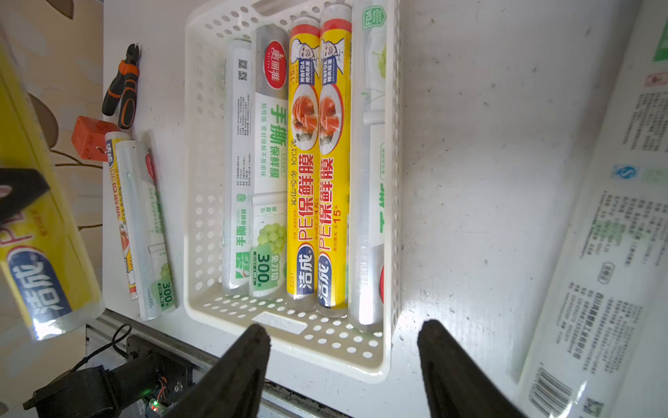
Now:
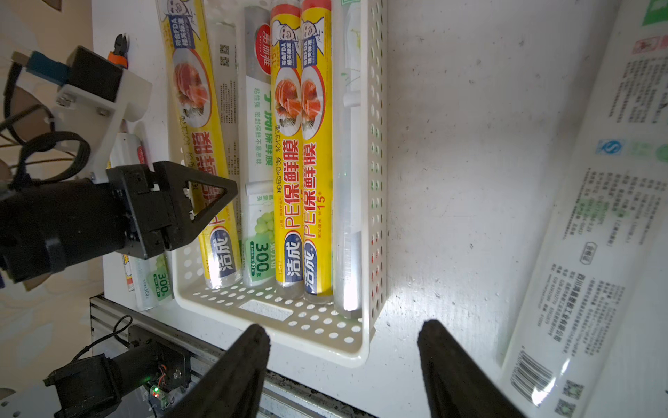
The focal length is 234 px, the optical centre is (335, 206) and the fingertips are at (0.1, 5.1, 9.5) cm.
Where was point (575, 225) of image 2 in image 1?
[592, 245]
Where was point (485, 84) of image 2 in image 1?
[499, 107]
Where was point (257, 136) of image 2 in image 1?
[262, 149]
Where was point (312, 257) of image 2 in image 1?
[327, 270]
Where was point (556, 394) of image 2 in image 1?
[576, 412]
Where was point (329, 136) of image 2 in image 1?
[347, 152]
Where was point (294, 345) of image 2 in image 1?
[311, 359]
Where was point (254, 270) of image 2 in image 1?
[255, 280]
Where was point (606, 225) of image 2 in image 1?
[623, 246]
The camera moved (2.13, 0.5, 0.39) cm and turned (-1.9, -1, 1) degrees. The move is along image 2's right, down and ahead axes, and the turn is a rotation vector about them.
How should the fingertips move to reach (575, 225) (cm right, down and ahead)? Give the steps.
In image 1: (592, 245)
Lens distortion: small
With the camera's turn undone = (592, 245) rotated by (1.9, 1, -1) degrees = (601, 233)
Shift in x = 601 - 575 = 26 px
Pixels from centre = 601 - 335 = 266 px
Depth = (focal length * move right - pixels from centre * move ahead) / shift = (234 * 2.13 - 266 * 0.39) / 26 = (498.42 - 103.74) / 26 = 394.68 / 26 = 15.2 cm
Right of the camera = (x - centre x) * depth / focal length = (575 - 335) * 15.2 / 234 = 15.6 cm
Down from the camera = (y - centre y) * depth / focal length = (225 - 206) * 15.2 / 234 = 1.2 cm
Offset = (right, down, depth) - fingertips = (15.6, 1.2, 15.2) - (0.1, 5.1, 9.5) = (15.5, -3.9, 5.7) cm
Between the fingers? no
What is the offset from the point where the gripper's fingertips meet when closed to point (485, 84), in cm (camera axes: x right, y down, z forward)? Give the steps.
In image 1: (499, 107)
Lens distortion: small
With the camera's turn undone = (499, 107) rotated by (1.9, 1, -1) degrees = (506, 93)
Shift in x = 506 - 485 = 21 px
Pixels from centre = 506 - 335 = 171 px
Depth = (focal length * move right - pixels from centre * move ahead) / shift = (234 * 2.13 - 171 * 0.39) / 21 = (498.42 - 66.69) / 21 = 431.73 / 21 = 20.6 cm
Right of the camera ≈ 13.2 cm
Down from the camera ≈ -9.9 cm
Offset = (right, down, depth) - fingertips = (13.2, -9.9, 20.6) - (0.1, 5.1, 9.5) = (13.1, -15.0, 11.1) cm
Between the fingers? no
